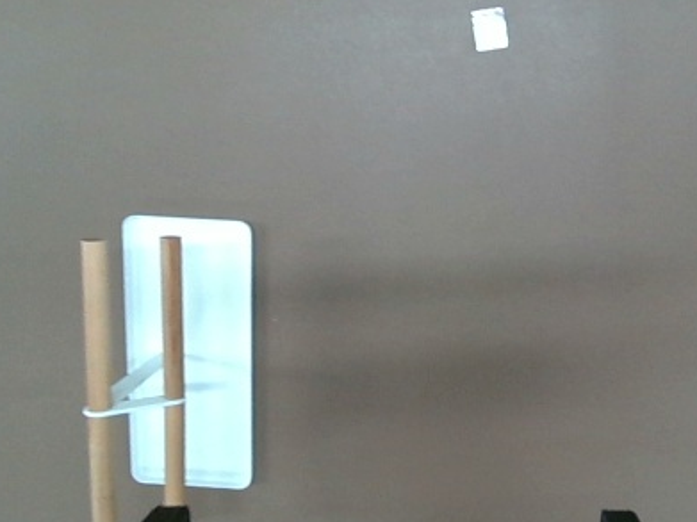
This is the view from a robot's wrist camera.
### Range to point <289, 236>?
58.5 centimeters

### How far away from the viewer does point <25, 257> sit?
62.2 centimeters

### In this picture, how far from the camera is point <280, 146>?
57.1 centimeters

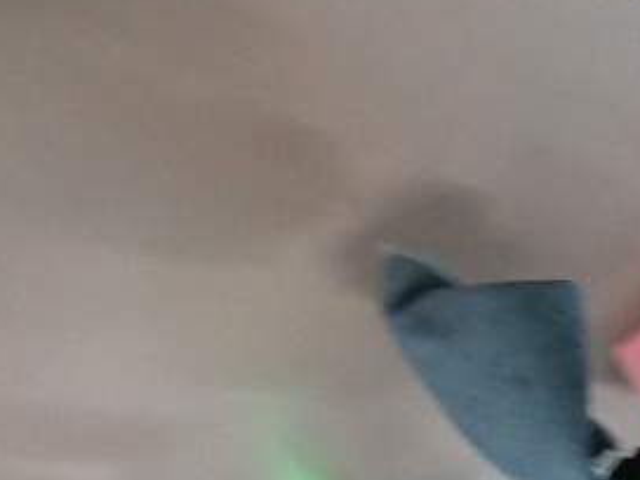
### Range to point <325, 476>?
99.1 centimeters

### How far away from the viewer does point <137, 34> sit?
47.6 centimeters

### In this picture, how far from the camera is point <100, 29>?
46.5 centimeters

